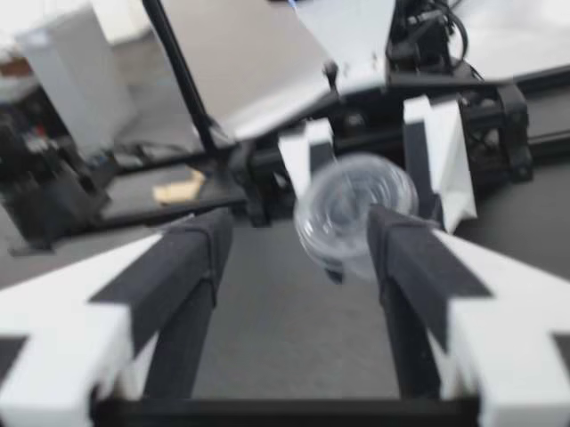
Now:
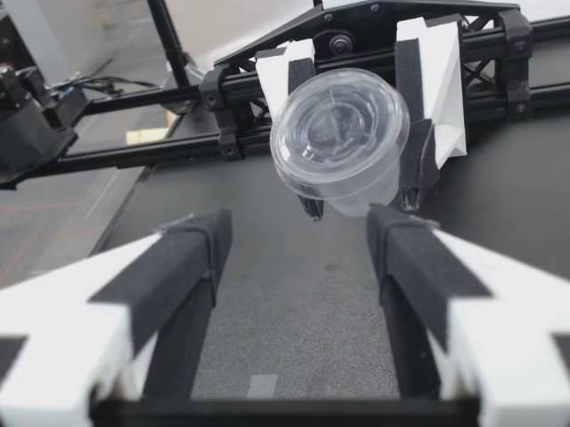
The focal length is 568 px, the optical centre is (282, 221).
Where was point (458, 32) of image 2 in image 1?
[459, 112]
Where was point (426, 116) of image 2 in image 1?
[434, 188]
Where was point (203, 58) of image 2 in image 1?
[227, 120]
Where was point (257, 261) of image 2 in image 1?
[285, 317]
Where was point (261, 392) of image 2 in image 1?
out of view
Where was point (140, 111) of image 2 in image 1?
[168, 173]
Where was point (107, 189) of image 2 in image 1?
hidden
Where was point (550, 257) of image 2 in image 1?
hidden
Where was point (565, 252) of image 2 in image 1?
out of view
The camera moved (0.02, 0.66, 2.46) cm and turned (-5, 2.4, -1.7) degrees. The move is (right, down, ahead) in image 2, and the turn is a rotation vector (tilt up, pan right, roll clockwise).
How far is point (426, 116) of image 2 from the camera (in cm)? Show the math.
Same point in image 1: (434, 188)
Lens distortion: small
With the camera's turn undone = (434, 188) rotated by (5, -2.4, 1.7) degrees = (412, 143)
Disparity in y = 143 - 116 = 27 px
Pixels from centre = 143 - 221 = -78 px
Depth = (focal length * move down - pixels from centre * move ahead) / disparity = (568 * 0.66 - (-78) * 2.46) / 27 = (374.88 - (-191.88)) / 27 = 566.76 / 27 = 21.0 cm
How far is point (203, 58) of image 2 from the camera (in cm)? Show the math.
Same point in image 1: (227, 120)
Lens distortion: small
With the camera's turn undone = (227, 120) rotated by (5, -2.4, 1.7) degrees = (205, 65)
Disparity in y = 65 - 58 = 7 px, too small to triangulate
Depth ≈ 85.7 cm
